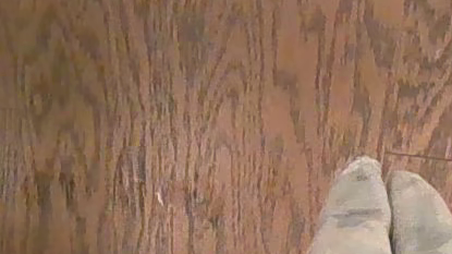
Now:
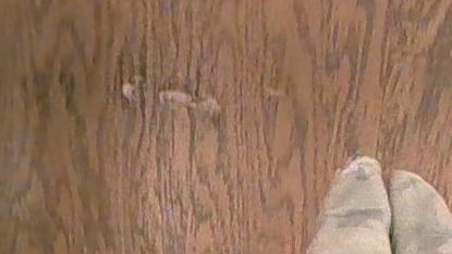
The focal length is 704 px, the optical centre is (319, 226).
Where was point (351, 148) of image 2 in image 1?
hidden
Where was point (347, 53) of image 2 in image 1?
[344, 155]
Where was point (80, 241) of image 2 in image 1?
out of view
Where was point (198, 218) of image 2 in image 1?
out of view
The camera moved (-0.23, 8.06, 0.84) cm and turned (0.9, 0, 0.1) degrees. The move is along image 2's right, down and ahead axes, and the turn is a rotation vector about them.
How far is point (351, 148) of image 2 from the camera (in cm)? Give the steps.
Match in image 1: hidden, so can't triangulate
Depth by eye ≈ 52.2 cm
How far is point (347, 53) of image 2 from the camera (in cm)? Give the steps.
Match in image 1: (344, 155)
Lens distortion: small
With the camera's turn undone = (344, 155) rotated by (-0.9, 0, -0.1) degrees = (344, 166)
Parallax in y = 166 − 53 = 113 px
Pixels from centre = 166 − 226 = -60 px
Depth = (focal length × move down − pixels from centre × move ahead) ÷ parallax = (704 × 8.06 − (-60) × 0.84) ÷ 113 = (5674.24 − (-50.4)) ÷ 113 = 5724.64 ÷ 113 = 50.7 cm
